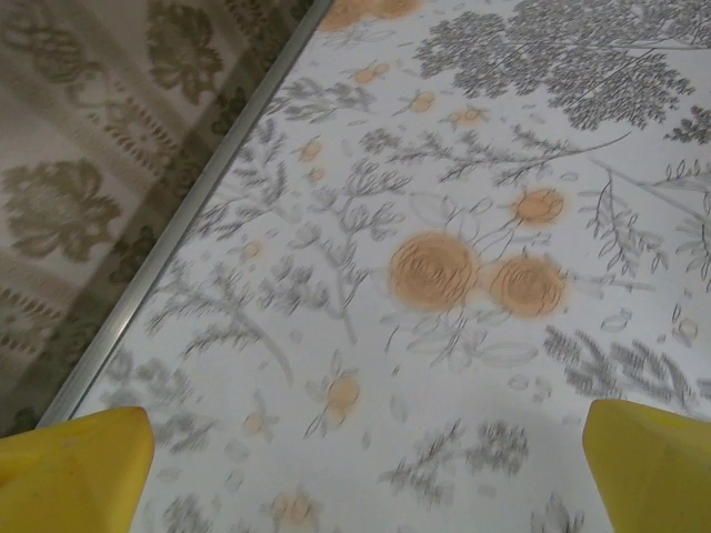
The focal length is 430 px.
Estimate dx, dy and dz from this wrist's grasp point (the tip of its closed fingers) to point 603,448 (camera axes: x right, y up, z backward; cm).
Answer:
(4.8, -0.2, 0.7)

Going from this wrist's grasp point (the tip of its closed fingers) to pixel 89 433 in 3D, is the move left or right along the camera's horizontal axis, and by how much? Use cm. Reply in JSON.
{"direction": "left", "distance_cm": 5.1}

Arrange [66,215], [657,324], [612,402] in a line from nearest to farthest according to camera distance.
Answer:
[612,402]
[657,324]
[66,215]

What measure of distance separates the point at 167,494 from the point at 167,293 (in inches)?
3.94

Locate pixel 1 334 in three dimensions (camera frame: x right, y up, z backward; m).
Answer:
(-0.208, -0.039, -0.249)

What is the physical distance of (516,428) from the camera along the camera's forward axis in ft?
0.515

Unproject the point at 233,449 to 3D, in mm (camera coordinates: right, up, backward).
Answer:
(-54, -78, -185)

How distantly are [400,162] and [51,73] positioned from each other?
202 mm

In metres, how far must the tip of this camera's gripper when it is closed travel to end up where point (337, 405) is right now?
0.090

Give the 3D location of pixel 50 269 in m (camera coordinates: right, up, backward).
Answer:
(-0.190, -0.001, -0.264)

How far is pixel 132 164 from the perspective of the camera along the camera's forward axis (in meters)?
0.294

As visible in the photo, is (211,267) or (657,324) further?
(211,267)

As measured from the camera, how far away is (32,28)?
228 millimetres

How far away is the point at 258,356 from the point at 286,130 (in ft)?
0.465

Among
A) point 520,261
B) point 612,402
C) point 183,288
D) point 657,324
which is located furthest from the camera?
point 183,288

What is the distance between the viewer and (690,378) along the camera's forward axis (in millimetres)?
148

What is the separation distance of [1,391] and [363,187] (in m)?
0.246

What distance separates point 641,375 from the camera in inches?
6.00

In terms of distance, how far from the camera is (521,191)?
19.9 centimetres

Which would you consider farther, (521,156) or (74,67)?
(74,67)

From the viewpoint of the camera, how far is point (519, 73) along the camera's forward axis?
0.760ft

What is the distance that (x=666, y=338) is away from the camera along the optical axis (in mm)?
155

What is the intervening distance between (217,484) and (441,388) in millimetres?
102

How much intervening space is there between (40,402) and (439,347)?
0.864 ft

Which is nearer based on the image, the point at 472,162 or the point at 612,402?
the point at 612,402

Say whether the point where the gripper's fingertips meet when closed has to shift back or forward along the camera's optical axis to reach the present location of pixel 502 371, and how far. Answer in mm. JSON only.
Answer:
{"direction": "forward", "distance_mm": 73}

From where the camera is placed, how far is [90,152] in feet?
0.878
